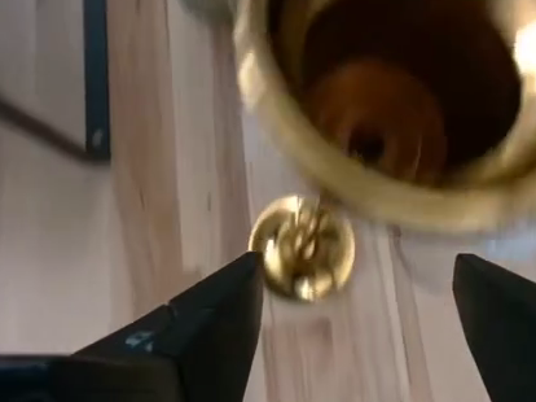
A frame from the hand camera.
Looking down the gripper's axis, the fingertips are behind the brass holder at [301, 234] by 20 cm.
Relative to my fingers, the brass holder at [301, 234] is on my left.
